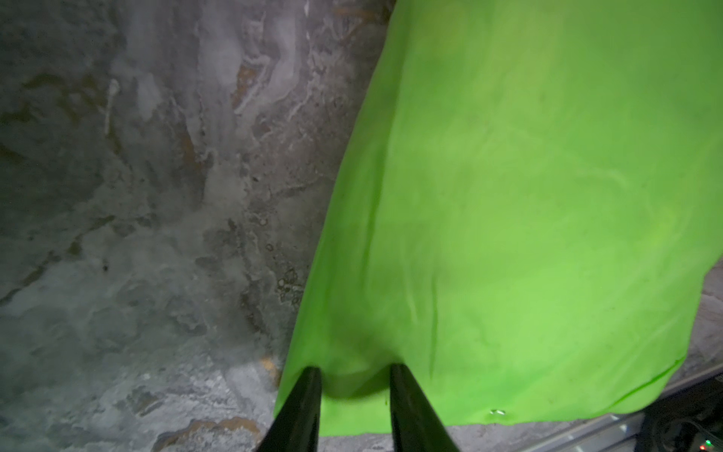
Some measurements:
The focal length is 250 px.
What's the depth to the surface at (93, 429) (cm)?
10
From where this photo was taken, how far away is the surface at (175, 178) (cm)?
8
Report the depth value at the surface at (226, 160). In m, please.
0.08
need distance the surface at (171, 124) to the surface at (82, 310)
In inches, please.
3
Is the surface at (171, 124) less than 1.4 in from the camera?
No
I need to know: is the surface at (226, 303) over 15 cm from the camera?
No
